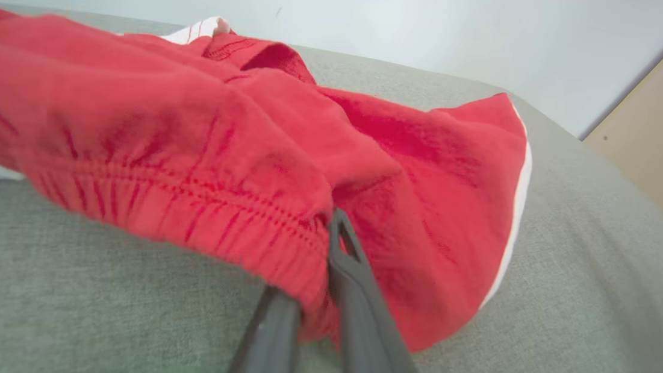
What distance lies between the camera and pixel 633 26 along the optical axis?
83.0cm

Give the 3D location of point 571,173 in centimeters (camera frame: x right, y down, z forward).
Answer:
(29.5, -1.6, 36.2)

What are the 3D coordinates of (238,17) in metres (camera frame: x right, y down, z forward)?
(-0.152, -0.277, 0.484)

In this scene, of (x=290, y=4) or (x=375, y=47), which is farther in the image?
(x=375, y=47)

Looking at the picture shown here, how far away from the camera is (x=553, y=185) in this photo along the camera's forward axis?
312 millimetres

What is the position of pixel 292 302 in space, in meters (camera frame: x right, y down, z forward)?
(-0.009, 0.029, 0.069)

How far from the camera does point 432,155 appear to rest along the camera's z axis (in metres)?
0.168

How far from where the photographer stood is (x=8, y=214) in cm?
10.4

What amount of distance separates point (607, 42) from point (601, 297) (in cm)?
97.6

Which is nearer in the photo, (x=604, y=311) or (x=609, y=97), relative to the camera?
(x=604, y=311)

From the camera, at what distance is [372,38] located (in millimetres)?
595

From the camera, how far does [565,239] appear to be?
0.810 ft

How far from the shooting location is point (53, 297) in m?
0.092

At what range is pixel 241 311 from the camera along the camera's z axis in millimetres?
114

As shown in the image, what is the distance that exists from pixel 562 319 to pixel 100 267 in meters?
0.257

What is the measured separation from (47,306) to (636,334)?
1.153 ft

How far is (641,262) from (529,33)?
0.650 m

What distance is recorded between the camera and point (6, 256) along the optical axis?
3.73 inches

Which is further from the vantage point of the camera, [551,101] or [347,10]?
[551,101]

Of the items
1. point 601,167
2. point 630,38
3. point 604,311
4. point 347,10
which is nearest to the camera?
point 604,311

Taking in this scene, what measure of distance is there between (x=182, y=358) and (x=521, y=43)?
91.7 cm

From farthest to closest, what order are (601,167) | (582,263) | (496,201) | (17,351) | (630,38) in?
(630,38), (601,167), (582,263), (496,201), (17,351)

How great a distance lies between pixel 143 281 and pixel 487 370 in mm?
165
